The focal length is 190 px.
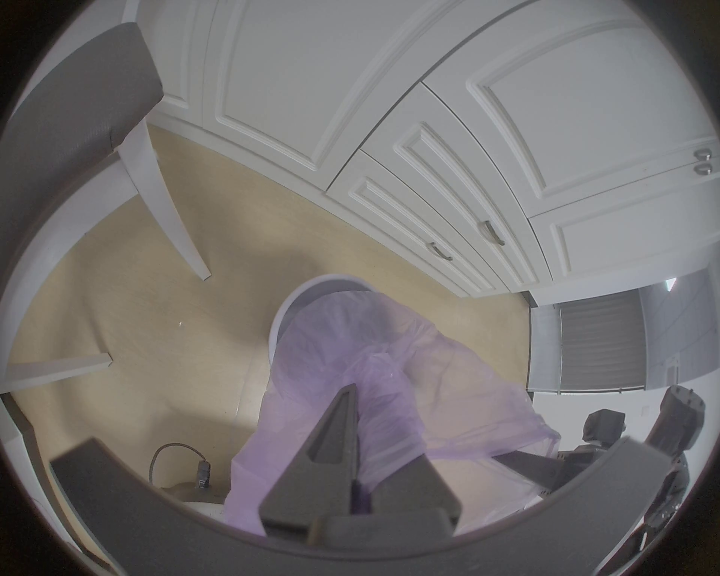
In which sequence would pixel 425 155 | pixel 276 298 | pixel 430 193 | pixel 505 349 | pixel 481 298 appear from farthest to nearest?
1. pixel 505 349
2. pixel 481 298
3. pixel 276 298
4. pixel 430 193
5. pixel 425 155

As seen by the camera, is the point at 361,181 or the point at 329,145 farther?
the point at 361,181

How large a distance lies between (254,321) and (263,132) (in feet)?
1.498

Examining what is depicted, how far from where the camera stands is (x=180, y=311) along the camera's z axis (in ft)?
1.130

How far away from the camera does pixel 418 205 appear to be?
46.6 centimetres

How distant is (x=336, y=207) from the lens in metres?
0.565

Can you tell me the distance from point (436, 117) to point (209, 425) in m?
0.792

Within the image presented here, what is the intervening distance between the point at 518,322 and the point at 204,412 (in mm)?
2160

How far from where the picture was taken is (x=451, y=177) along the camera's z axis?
0.362m

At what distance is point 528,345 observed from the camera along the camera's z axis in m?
1.660

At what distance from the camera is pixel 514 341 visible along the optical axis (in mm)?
1369

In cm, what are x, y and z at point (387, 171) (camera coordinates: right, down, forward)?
(6.3, -26.5, 39.9)

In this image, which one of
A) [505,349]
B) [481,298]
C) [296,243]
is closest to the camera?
[296,243]

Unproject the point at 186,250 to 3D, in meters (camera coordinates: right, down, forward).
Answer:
(-0.267, -0.059, 0.234)

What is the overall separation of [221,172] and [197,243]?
0.739ft

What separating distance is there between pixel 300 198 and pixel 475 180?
1.579 feet

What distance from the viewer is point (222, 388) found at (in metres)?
0.364

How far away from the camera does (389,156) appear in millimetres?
359

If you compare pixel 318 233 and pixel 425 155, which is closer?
pixel 425 155

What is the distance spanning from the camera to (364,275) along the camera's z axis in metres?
0.634

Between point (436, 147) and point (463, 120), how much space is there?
7.5 centimetres

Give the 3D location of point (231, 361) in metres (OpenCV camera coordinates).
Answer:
(-0.301, 0.171, 0.390)
